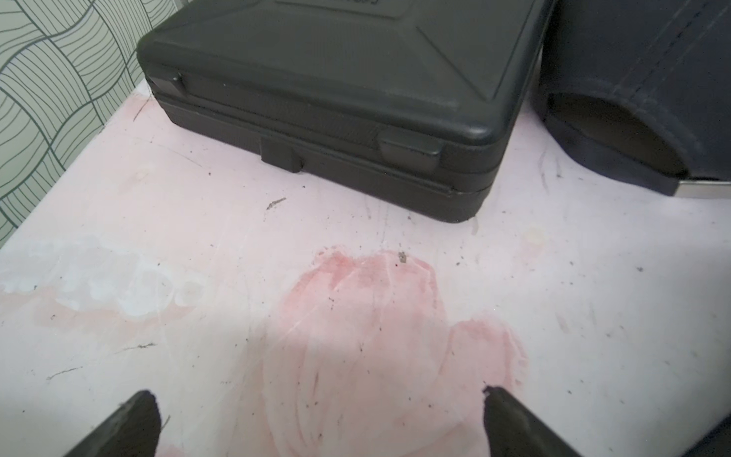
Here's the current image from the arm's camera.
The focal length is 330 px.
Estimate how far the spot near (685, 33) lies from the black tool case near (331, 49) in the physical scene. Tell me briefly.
Just about 0.151m.
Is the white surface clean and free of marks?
No, it's stained and scuffed.
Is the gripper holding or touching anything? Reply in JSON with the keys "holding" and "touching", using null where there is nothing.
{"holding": null, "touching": null}
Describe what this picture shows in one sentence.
A closed black plastic case and a dark fabric item sit on a scuffed white surface with reddish-pink stains, with a wavy-line pattern at the upper left and dark gripper tips at the bottom edge.
